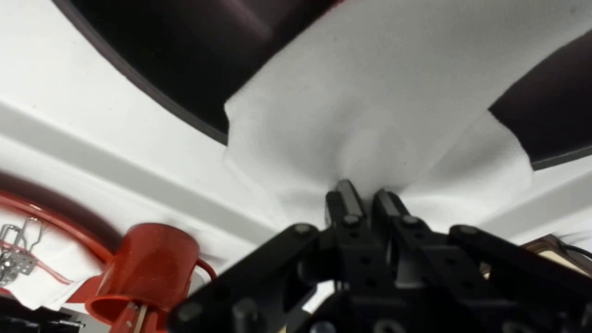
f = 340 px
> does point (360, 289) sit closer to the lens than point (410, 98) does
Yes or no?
yes
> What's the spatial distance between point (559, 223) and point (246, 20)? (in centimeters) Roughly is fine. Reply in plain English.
Approximately 26 cm.
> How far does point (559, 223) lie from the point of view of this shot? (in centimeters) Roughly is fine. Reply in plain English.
Close to 25 cm.
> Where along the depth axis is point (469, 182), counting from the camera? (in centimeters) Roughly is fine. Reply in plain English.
Looks like 16 cm.
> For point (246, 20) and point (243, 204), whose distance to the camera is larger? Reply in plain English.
Point (243, 204) is more distant.
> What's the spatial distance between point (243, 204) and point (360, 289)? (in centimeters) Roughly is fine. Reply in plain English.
It's about 24 cm.
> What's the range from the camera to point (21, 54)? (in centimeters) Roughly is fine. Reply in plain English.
About 22 cm from the camera.
